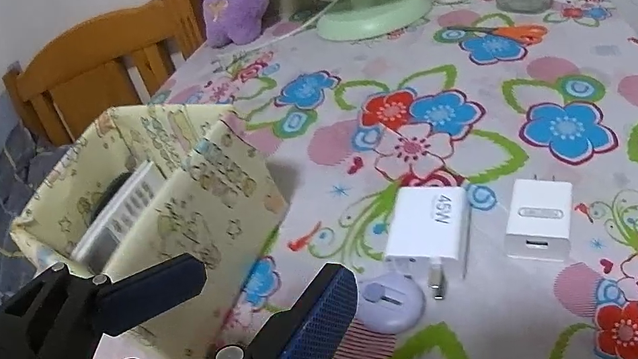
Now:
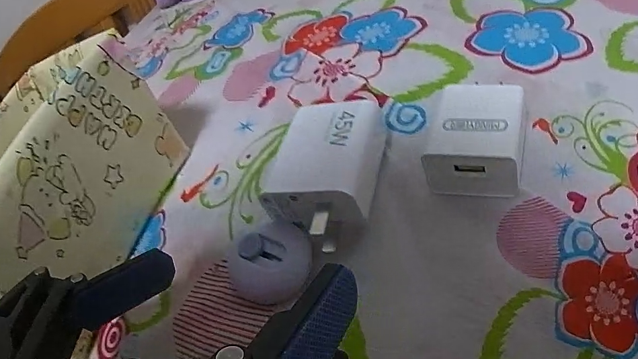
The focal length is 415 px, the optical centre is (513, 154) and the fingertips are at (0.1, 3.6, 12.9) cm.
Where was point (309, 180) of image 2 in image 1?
[423, 248]
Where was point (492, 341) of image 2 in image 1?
[555, 355]
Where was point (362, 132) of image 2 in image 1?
[458, 213]
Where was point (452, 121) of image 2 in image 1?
[524, 209]
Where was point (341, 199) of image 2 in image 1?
[450, 262]
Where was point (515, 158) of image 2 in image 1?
[568, 237]
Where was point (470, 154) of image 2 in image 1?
[539, 234]
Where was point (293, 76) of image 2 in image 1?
[375, 149]
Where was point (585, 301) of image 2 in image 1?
[611, 332]
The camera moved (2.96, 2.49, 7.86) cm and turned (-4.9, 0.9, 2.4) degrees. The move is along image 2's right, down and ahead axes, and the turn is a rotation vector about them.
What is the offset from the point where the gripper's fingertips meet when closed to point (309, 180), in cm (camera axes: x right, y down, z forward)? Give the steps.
Same point in image 1: (423, 248)
Lens distortion: too large to triangulate
Depth ~ 15.0 cm
Right of the camera ~ -8.1 cm
Down from the camera ~ 1.0 cm
Offset = (right, down, depth) - fingertips = (-8.1, 1.0, 15.0) - (0.1, 3.6, 12.9) = (-8.2, -2.6, 2.1) cm
Would the fingertips close on that exact spot? no
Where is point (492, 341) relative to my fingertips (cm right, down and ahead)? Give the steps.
Same point in image 1: (555, 355)
Lens distortion: too large to triangulate
Depth ~ 12.9 cm
Right of the camera ~ -0.7 cm
Down from the camera ~ 6.3 cm
Offset = (right, down, depth) - fingertips = (-0.7, 6.3, 12.9) - (0.1, 3.6, 12.9) = (-0.8, 2.7, 0.0) cm
Would the fingertips close on that exact spot? no
